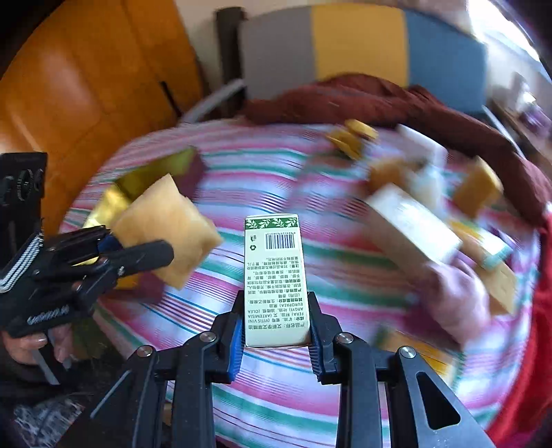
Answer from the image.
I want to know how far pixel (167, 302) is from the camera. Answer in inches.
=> 9.1 in
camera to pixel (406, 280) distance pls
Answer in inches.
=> 7.5 in
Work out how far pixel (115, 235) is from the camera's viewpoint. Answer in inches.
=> 5.4 in
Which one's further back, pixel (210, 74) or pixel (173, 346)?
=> pixel (210, 74)
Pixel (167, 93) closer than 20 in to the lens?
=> no
